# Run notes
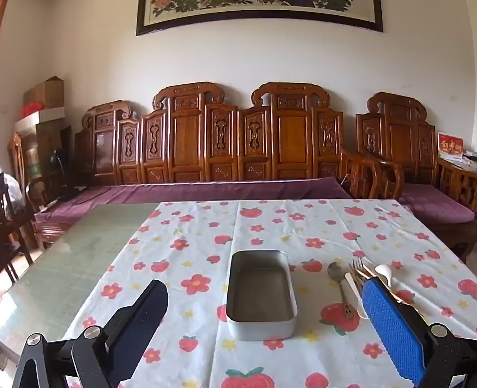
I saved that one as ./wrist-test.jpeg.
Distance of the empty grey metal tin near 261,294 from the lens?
Somewhere near 47.5 cm.
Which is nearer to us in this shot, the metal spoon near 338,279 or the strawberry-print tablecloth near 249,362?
The strawberry-print tablecloth is closer.
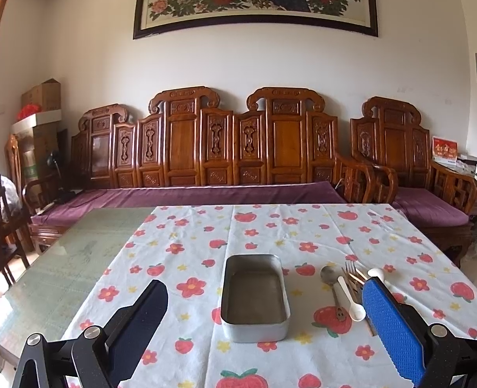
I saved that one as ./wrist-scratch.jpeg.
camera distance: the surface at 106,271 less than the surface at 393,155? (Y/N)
Y
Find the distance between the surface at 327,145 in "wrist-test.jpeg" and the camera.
Looks like 151.5 cm.
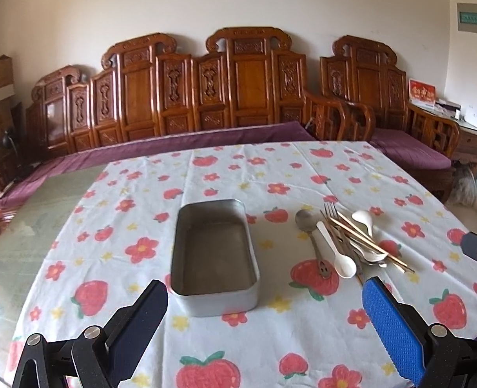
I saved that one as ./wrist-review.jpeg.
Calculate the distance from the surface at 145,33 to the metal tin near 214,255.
My estimate is 152.9 cm.
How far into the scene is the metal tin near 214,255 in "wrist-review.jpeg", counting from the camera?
Estimated at 41.1 cm.
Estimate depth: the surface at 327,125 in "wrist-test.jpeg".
It's 149.9 cm away.
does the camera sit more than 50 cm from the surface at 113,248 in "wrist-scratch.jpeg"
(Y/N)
Y
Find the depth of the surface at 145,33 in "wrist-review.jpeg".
Roughly 123.0 cm from the viewpoint.
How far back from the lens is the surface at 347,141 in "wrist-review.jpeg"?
About 95.9 cm.
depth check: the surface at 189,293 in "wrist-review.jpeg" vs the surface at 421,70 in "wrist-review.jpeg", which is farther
The surface at 421,70 in "wrist-review.jpeg" is farther.
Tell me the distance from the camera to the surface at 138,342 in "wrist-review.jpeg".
Looks like 7.7 cm.
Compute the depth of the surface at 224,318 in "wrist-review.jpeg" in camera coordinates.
The depth is 30.5 cm.
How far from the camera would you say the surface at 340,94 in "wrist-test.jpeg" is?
That's 148.1 cm.
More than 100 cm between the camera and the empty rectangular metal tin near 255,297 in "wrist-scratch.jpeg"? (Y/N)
N
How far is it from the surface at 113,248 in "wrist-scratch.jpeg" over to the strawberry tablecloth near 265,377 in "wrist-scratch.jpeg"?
~61.1 cm
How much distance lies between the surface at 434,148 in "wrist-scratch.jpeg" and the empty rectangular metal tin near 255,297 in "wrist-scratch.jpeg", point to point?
About 187.8 cm.
